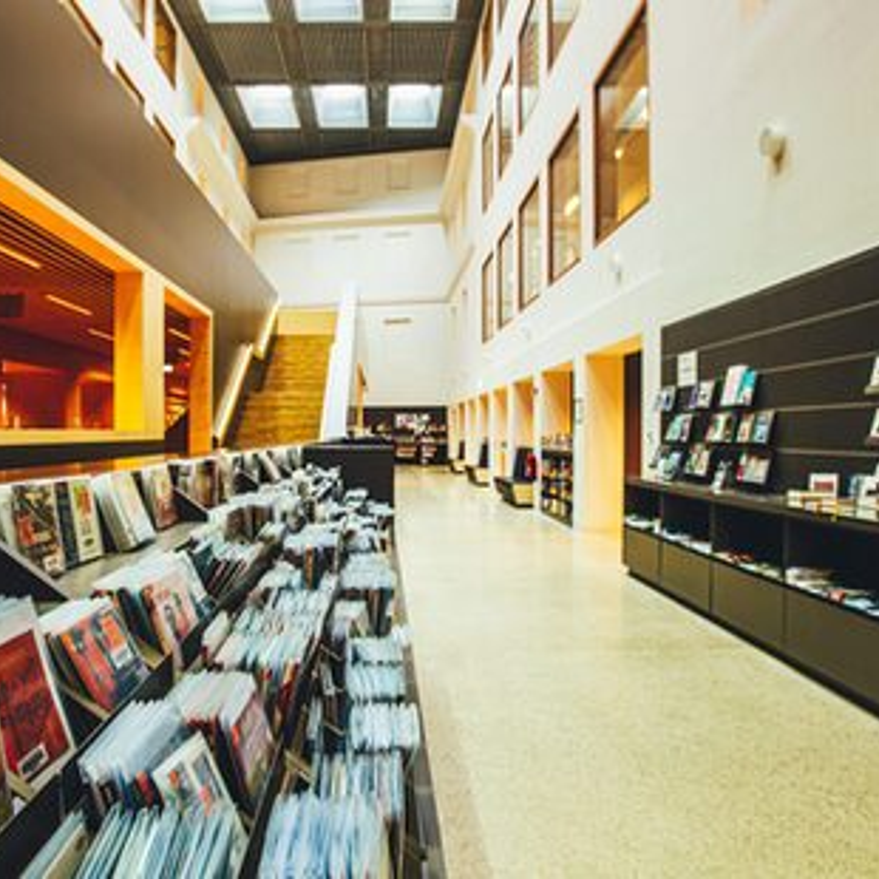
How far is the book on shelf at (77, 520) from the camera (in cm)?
146.7
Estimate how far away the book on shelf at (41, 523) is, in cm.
133.0
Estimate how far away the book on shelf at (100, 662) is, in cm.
100.9
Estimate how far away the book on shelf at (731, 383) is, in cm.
418.9
